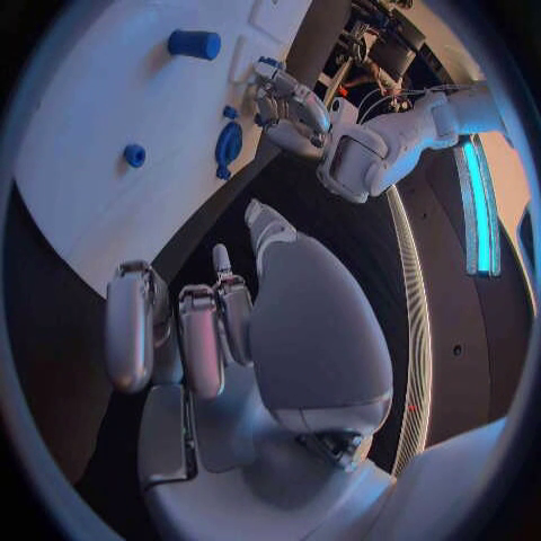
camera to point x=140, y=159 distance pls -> Its depth is about 79 millimeters.
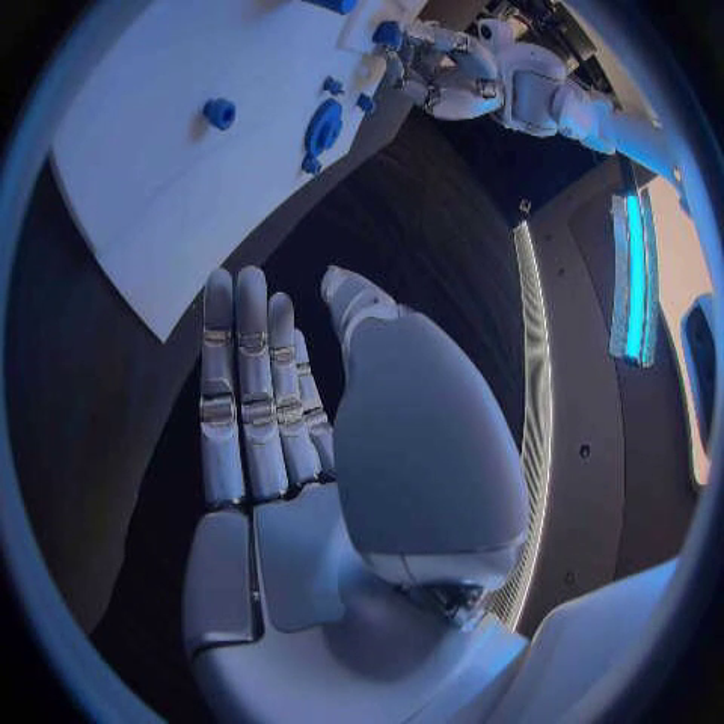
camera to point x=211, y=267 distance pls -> Its depth is about 166 millimeters.
